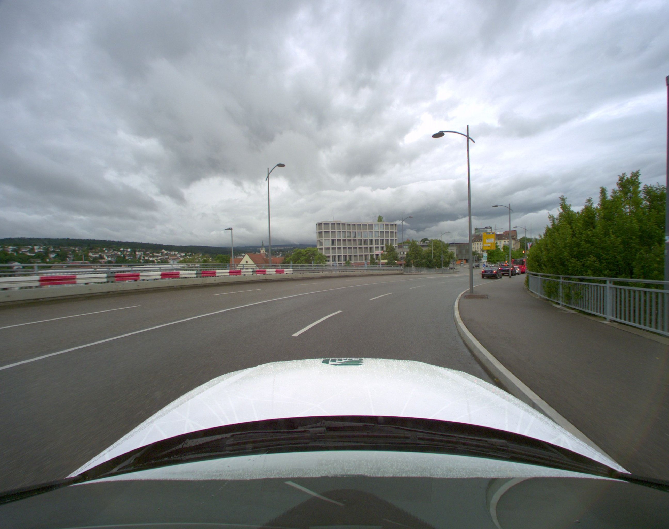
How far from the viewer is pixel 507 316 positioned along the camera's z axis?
22.0ft

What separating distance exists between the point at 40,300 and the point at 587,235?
56.7 ft

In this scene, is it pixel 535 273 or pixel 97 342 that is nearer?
pixel 97 342

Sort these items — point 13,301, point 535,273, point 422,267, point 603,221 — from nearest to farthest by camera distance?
1. point 603,221
2. point 13,301
3. point 535,273
4. point 422,267

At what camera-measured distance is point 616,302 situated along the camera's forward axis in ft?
17.5

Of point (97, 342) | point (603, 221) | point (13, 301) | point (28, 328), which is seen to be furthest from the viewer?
point (13, 301)

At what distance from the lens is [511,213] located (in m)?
28.9

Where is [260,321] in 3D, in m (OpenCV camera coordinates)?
(-1.99, 1.46, 6.33)

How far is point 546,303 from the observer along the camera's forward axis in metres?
8.42

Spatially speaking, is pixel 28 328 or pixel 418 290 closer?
pixel 28 328

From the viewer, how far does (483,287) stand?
1582cm

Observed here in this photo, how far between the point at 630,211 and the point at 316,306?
9060 mm

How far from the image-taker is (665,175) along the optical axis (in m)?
5.09

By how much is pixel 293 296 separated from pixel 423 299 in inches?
229

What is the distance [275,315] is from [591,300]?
8.18m

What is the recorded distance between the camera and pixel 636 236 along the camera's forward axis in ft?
20.6

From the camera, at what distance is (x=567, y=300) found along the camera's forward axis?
7.42m

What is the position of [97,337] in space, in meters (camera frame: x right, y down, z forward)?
(-4.78, 1.45, 4.94)

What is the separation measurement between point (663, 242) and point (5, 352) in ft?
43.9

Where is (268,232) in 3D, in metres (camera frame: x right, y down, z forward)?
(-5.49, -2.32, 19.53)

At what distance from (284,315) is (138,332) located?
3.29 meters

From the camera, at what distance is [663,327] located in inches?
167

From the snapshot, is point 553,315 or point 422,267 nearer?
point 553,315
